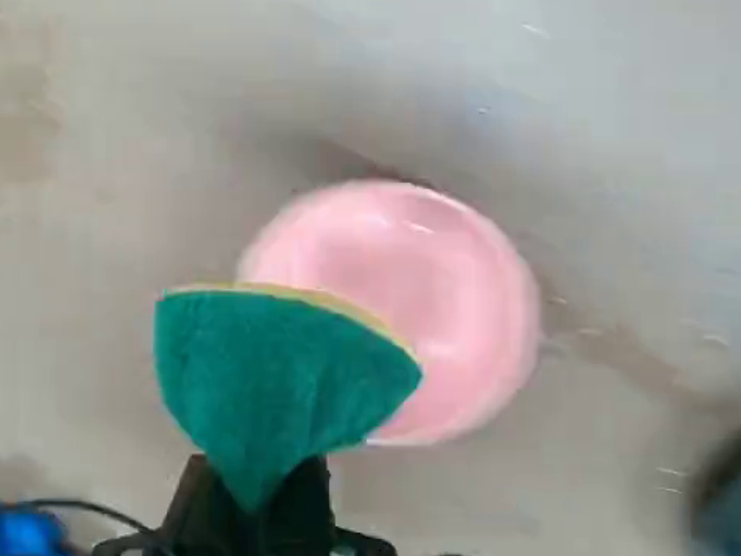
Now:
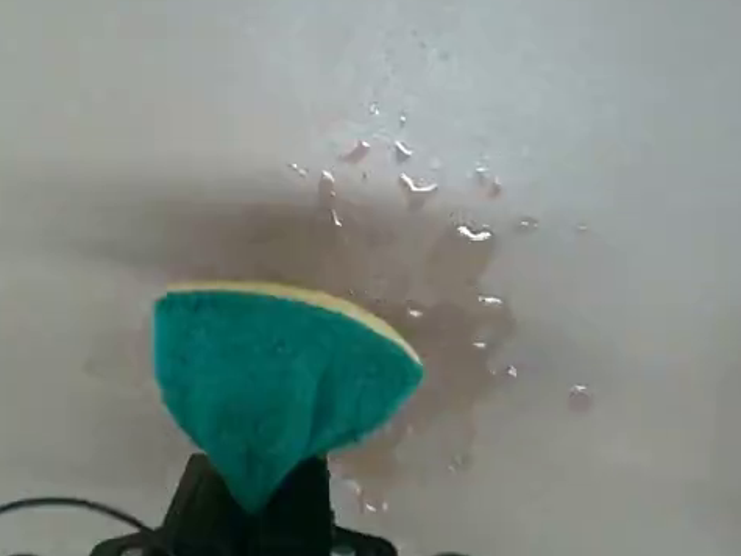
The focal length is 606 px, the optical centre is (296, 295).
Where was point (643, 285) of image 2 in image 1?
[131, 121]
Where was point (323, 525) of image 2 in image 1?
on the gripper
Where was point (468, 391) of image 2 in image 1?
[32, 171]
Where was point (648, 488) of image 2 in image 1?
[137, 258]
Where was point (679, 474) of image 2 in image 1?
[154, 252]
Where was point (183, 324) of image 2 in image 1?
moved
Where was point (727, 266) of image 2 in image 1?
[179, 119]
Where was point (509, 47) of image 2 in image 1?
out of view
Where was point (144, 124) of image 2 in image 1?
out of view
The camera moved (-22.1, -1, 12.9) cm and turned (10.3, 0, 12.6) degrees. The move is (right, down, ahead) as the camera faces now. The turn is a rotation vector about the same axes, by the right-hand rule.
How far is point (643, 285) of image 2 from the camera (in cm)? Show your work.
In image 1: (131, 121)
Lens distortion: small
With the camera's turn undone = (131, 121) rotated by (-10.3, 0, -12.6) degrees = (114, 272)
Shift in x = 114 - 643 = -529 px
Pixels from centre = 114 - 296 = -182 px
Depth = (focal length * move right - pixels from centre * move ahead) / shift = (606 * (-22.1) - (-182) * 12.9) / (-529) = (-13392.6 - (-2347.8)) / (-529) = -11044.8 / (-529) = 20.9 cm
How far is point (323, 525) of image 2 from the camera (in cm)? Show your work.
In image 1: it moves with the camera, so can't triangulate
Depth by eye ≈ 11.1 cm
